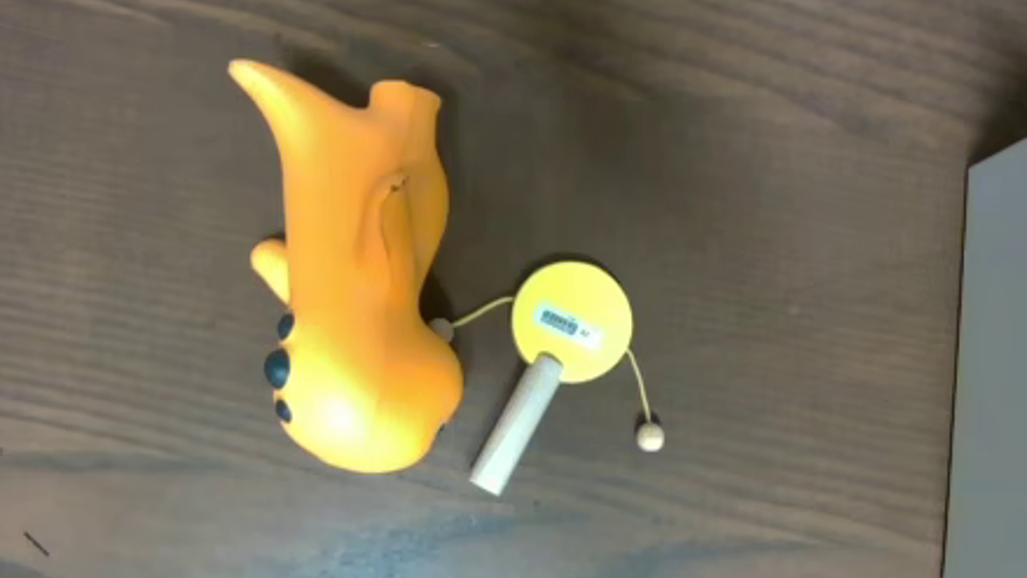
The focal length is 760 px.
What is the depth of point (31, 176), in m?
0.31
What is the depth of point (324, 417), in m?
0.25
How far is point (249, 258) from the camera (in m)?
0.32
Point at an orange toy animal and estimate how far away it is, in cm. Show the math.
Location: (361, 368)
Edges: (336, 101), (373, 471)
Size in pixels = √((373 − 336)² + (471 − 101)²) = 372 px
Physical size ≈ 13.0 cm
Depth = focal length × physical size / size in pixels = 760 × 13.0 / 372 = 26.6 cm
